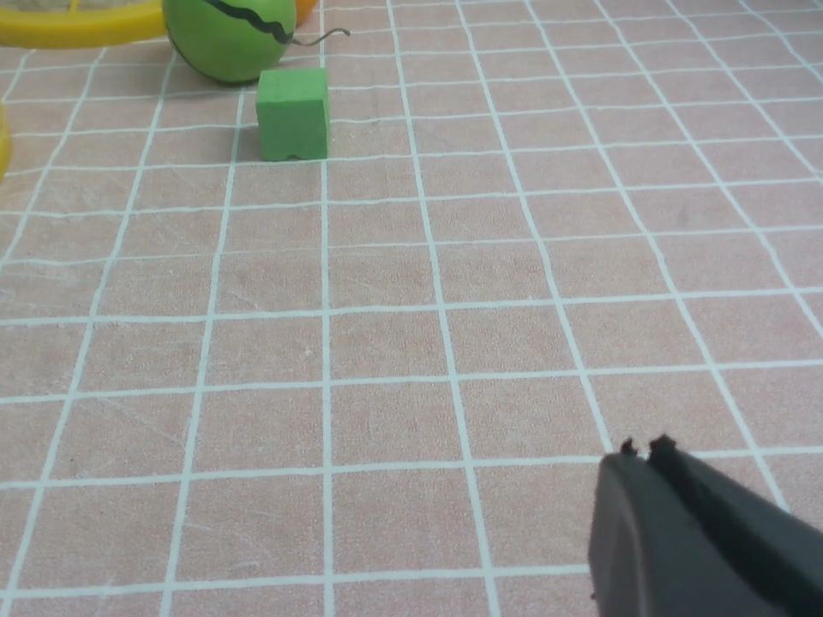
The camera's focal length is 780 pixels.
Can you tell whether the green cube is broader than 0.02 m?
1: No
2: Yes
-> 2
What is the distance between the camera and the green cube?
1: 1.16 m
2: 0.67 m
3: 2.00 m
4: 0.39 m
-> 4
